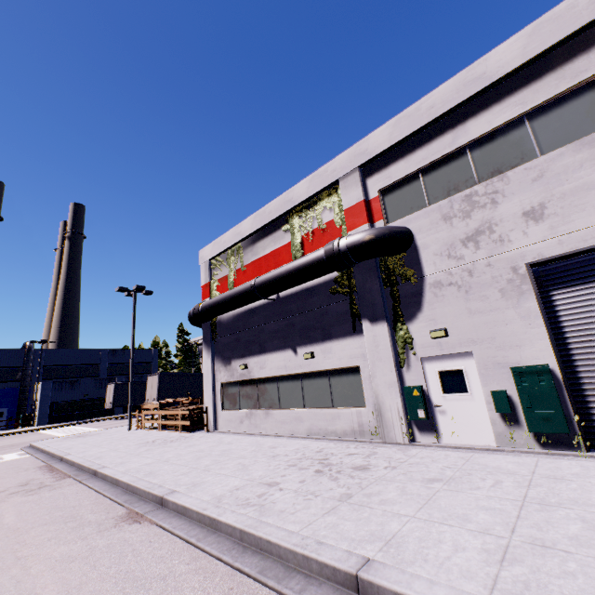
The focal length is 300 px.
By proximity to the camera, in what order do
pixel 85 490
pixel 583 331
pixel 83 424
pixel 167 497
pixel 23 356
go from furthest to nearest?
pixel 23 356 > pixel 83 424 > pixel 85 490 > pixel 583 331 > pixel 167 497

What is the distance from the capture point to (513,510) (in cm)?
436

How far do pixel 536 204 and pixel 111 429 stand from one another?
91.1 feet

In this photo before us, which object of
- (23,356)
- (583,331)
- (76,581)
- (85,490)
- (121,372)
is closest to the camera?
(76,581)

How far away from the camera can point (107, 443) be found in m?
15.1

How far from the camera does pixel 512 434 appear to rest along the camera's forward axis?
7520 millimetres

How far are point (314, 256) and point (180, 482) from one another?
26.7 ft

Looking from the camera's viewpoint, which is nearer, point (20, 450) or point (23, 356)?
point (20, 450)

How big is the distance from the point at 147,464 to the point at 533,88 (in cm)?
1611

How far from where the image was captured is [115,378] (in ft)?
136

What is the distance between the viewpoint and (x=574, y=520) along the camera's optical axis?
3955 millimetres

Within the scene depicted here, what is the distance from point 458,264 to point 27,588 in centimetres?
1116

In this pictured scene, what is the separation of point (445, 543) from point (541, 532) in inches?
48.3

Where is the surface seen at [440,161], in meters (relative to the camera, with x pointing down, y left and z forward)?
(-4.52, -4.73, 9.87)

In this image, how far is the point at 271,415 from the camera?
1357 cm

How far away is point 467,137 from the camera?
926 cm

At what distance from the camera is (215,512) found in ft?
17.6

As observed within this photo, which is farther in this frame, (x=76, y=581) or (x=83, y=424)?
(x=83, y=424)

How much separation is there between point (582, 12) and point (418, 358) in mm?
9890

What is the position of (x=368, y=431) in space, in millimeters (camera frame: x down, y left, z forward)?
(4643, -2458, 10281)

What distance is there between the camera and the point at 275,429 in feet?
43.6

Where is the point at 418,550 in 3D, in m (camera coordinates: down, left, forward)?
(3.12, -1.49, 3.66)

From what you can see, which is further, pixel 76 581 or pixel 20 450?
pixel 20 450
